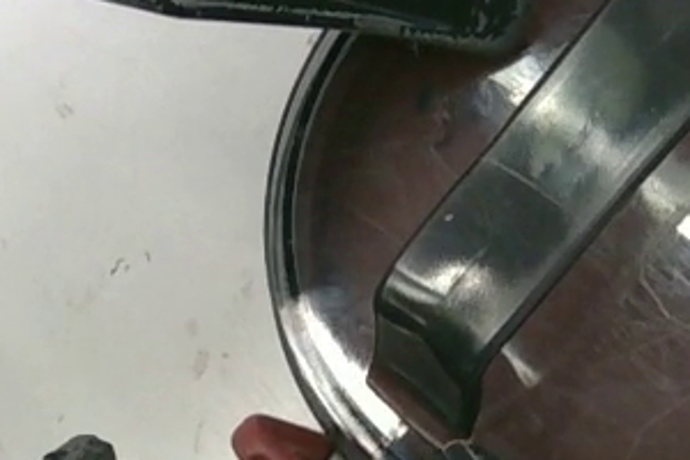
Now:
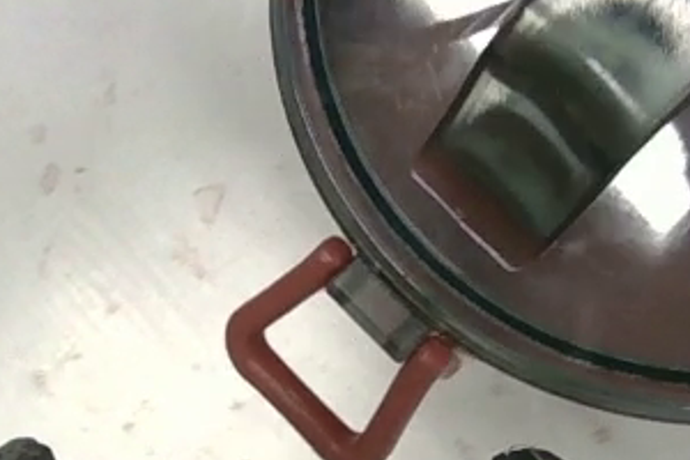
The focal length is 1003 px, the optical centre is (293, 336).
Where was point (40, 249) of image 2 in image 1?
[195, 424]
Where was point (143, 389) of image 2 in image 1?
out of view
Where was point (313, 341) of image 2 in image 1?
out of view
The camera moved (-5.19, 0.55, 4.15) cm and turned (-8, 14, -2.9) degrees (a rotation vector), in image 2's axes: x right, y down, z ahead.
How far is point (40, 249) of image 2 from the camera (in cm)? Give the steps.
In image 1: (195, 424)
Lens distortion: small
With the camera's turn undone = (195, 424) rotated by (8, -14, 2.9) degrees = (-65, 272)
Shift in x = -65 - 40 = -105 px
Pixels from centre = -65 - 293 = -358 px
Depth = (focal length × move right - pixels from centre × move ahead) / shift = (1003 × (-5.19) - (-358) × 4.15) / (-105) = (-5205.57 - (-1485.7)) / (-105) = -3719.87 / (-105) = 35.4 cm
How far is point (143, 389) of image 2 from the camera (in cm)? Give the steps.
In image 1: out of view, so can't triangulate
Depth ≈ 35.3 cm
